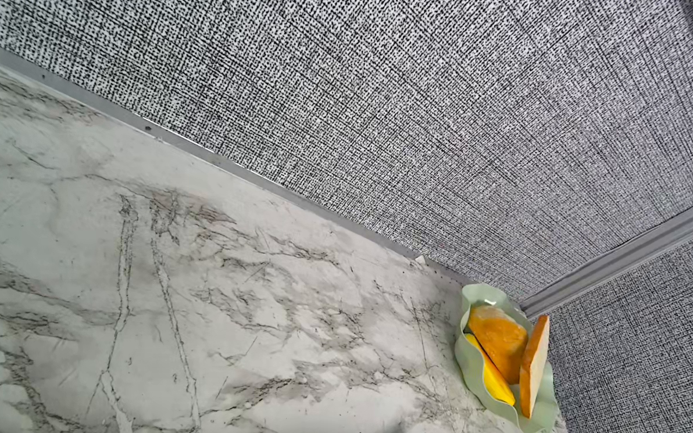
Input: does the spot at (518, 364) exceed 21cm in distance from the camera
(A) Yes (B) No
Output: (A)
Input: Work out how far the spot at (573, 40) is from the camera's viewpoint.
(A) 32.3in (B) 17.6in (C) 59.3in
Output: (B)
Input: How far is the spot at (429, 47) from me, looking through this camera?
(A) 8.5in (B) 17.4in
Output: (B)
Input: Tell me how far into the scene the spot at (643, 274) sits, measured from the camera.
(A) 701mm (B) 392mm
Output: (A)
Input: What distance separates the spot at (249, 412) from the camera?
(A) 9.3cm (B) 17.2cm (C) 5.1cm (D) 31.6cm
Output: (D)
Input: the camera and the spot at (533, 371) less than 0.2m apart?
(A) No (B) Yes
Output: (A)
